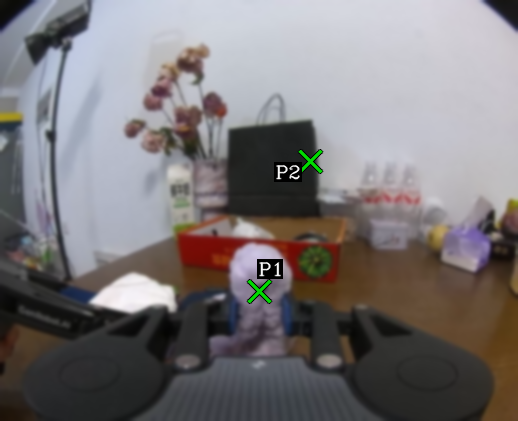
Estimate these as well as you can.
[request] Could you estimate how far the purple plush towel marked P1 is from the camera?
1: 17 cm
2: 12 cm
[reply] 2
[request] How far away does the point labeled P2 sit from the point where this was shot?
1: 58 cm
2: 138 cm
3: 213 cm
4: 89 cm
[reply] 1
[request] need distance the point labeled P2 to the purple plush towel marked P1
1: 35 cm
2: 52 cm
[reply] 2
